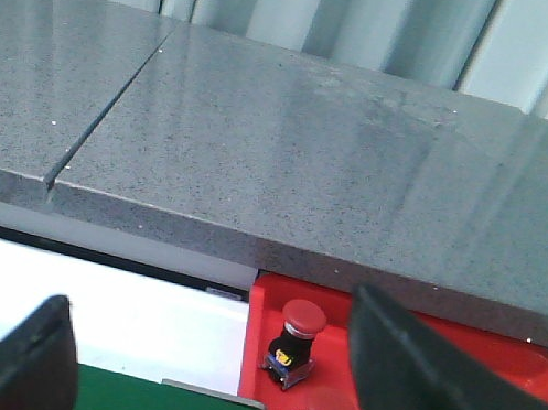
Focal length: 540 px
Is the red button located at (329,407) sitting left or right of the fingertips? right
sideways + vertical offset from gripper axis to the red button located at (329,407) right 8.3 cm / down 21.7 cm
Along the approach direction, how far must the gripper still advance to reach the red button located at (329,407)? about 21.3 cm
